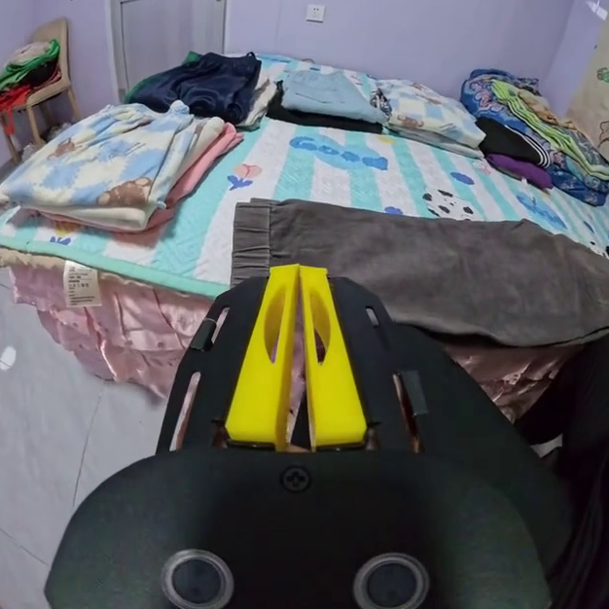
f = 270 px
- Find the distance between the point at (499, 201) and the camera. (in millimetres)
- about 782 mm
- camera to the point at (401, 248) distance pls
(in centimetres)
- about 50.3 cm
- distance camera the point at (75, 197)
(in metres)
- about 0.349 m
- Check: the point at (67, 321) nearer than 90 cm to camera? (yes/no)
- yes
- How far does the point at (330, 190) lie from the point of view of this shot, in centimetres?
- about 61.9 cm
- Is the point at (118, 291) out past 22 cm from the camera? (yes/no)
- yes
